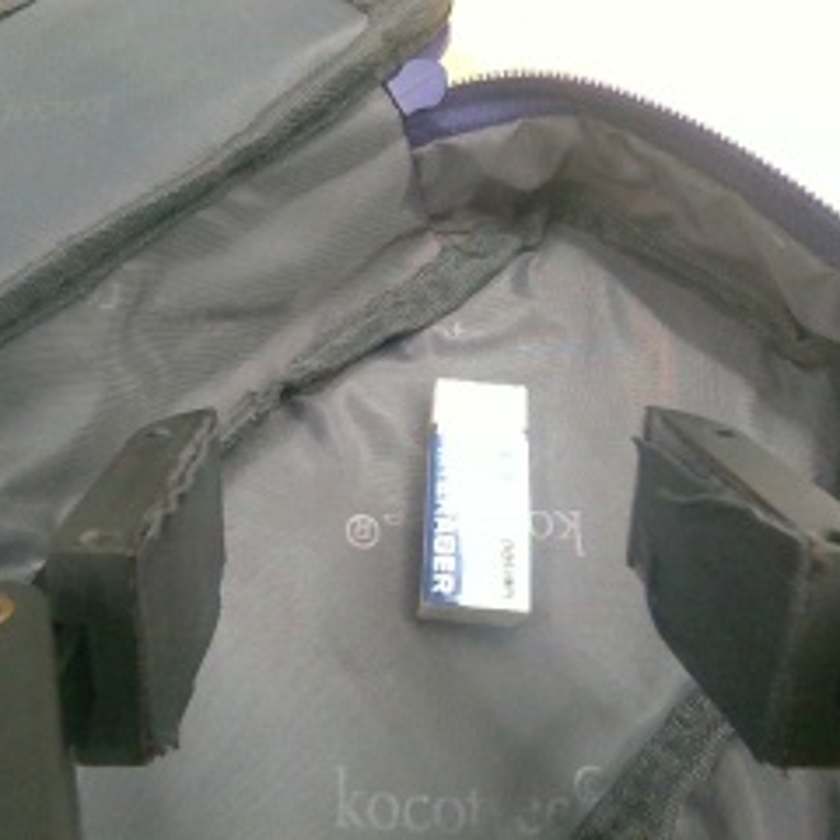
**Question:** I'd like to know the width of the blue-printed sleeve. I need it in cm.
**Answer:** 1.8

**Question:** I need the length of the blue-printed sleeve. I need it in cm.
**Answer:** 4.4

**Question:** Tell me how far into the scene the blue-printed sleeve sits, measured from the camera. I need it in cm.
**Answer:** 13.3

